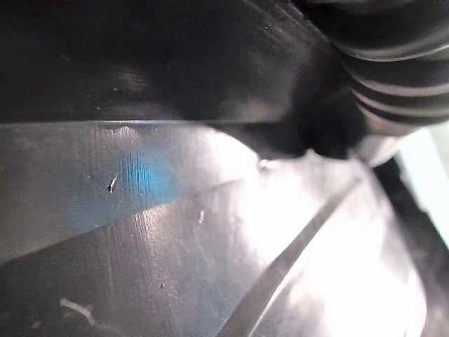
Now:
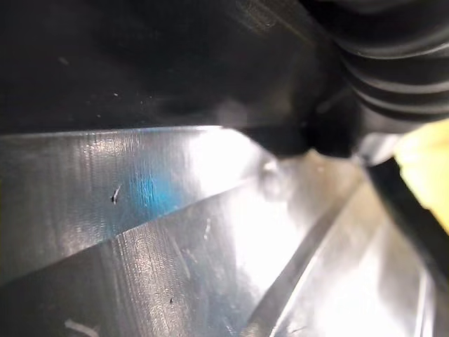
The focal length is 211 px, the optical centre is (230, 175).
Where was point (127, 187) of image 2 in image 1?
moved
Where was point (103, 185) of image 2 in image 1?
moved
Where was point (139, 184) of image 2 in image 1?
moved
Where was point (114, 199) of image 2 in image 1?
moved
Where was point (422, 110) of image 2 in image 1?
on the gripper
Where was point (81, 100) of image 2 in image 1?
on the gripper
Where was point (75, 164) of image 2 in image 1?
moved
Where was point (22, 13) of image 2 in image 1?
on the gripper
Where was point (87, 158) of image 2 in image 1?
moved
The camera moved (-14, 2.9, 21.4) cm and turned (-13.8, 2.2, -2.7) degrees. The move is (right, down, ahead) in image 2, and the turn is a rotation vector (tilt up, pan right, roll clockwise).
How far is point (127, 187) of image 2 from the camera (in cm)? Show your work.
In image 1: it moved, so can't triangulate
Depth by eye ≈ 7.5 cm
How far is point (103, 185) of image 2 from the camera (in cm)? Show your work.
In image 1: it moved, so can't triangulate
Depth by eye ≈ 7.1 cm
